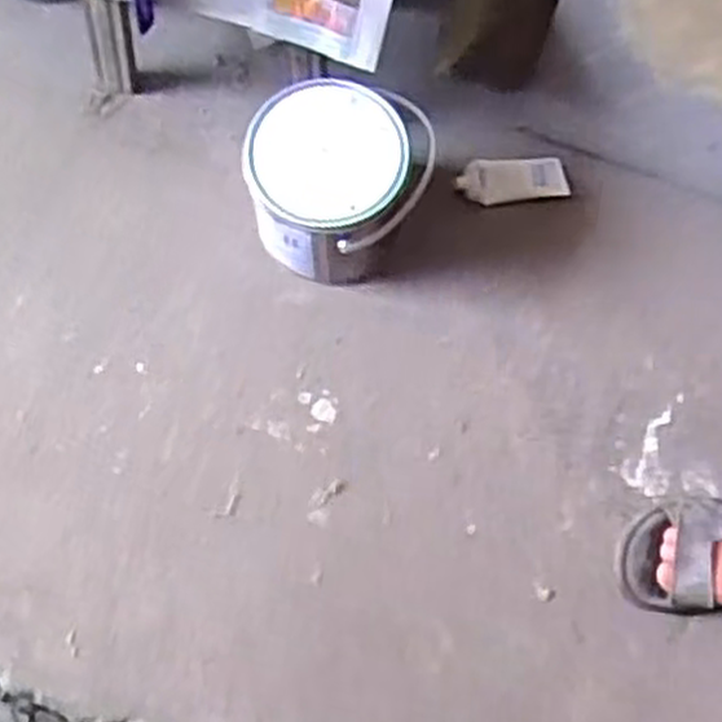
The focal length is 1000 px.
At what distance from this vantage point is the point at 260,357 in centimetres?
104.3

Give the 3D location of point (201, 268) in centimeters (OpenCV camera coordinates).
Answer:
(-17.4, -10.1, 108.7)

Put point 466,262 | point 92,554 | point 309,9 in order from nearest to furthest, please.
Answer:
point 309,9 → point 92,554 → point 466,262

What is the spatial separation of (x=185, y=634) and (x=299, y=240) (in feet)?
1.29

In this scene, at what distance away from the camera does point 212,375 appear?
41.15 inches

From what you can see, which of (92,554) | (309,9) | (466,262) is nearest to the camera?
(309,9)

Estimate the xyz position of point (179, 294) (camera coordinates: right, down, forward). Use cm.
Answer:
(-19.8, -7.3, 108.7)

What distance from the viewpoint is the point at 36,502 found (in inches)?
40.36

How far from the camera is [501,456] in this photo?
40.38 inches

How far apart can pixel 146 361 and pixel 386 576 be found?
33.3 cm

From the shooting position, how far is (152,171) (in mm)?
1086

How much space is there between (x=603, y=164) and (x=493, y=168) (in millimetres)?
121

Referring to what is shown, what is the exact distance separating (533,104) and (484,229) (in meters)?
0.14

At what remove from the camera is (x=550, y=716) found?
3.178 feet

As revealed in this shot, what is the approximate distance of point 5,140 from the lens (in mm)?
1095

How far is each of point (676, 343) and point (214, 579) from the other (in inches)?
21.10

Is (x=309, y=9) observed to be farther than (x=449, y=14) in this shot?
No

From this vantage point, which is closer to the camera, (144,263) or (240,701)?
(240,701)

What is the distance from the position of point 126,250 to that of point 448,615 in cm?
51.2

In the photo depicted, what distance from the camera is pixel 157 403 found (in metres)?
1.04

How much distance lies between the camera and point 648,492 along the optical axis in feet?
3.33

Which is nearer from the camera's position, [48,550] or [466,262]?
[48,550]

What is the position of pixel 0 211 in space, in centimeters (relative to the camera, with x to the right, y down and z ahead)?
(-39.2, -16.3, 108.3)
